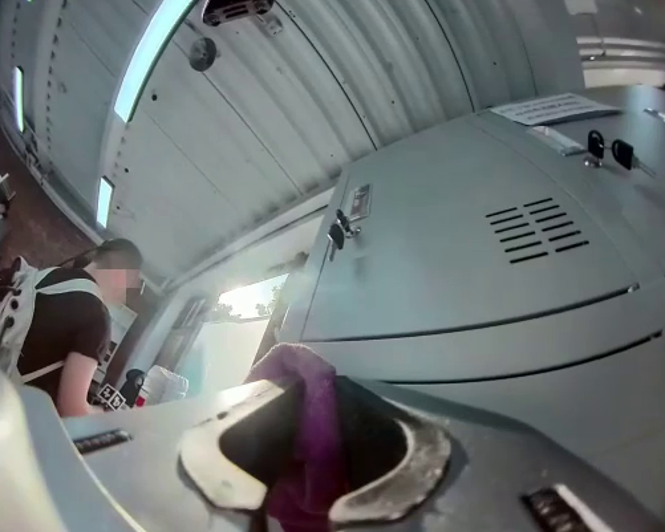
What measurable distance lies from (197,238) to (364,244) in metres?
2.81

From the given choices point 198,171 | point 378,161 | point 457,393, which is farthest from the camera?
point 198,171

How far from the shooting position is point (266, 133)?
4.387 feet

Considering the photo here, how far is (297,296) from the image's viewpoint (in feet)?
0.72

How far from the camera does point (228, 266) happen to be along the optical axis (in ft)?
7.24

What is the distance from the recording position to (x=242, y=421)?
0.181ft

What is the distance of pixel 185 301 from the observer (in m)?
2.94

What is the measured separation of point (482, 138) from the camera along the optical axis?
0.23 metres

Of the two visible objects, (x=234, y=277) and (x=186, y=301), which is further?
(x=186, y=301)

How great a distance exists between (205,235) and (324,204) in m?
1.73

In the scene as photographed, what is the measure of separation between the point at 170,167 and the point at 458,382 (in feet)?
8.33

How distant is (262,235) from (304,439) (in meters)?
1.96

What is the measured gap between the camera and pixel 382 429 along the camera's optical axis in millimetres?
63

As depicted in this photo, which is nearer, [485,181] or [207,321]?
[485,181]

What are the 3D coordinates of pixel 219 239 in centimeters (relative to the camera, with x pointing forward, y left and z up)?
(228.7, 141.0, 34.2)

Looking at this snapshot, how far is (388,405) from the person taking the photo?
70 mm

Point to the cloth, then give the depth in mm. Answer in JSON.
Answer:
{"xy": [307, 447], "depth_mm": 82}

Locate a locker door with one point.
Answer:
(522, 260)

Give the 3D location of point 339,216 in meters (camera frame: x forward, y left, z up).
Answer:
(0.220, -0.008, 0.055)
